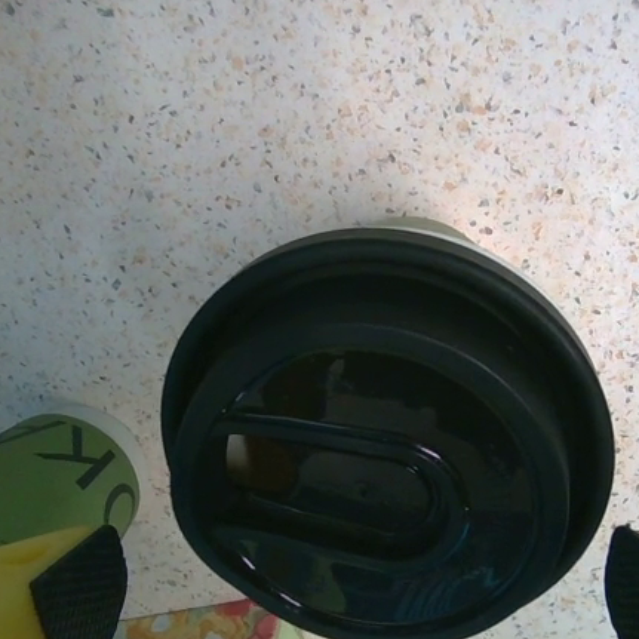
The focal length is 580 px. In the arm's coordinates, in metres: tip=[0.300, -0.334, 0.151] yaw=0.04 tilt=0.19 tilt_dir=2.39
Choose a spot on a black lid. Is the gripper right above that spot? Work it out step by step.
Black lid: at (387, 432)
Going straight down, the gripper lands at: (375, 501)
Error right in the image ≈ 0.003 m
Error up in the image ≈ 0.016 m
Image right, in the arm's axes = (cos(yaw), sin(yaw)) = (cos(0.04), sin(0.04)) = (0.999, 0.040)
Image up, in the arm's axes = (-sin(yaw), cos(yaw)) = (-0.040, 0.999)
Move = error right · image right + error up · image up = 0.003 · (0.999, 0.040) + 0.016 · (-0.040, 0.999) = (0.002, 0.016) m
New position = tip + move = (0.300, -0.334) + (0.002, 0.016) = (0.302, -0.318) m
Distance to move = √(0.002² + 0.016²) = 0.016 m
Lined up (within 0.02 m)? 0.016 < 0.02, so yes
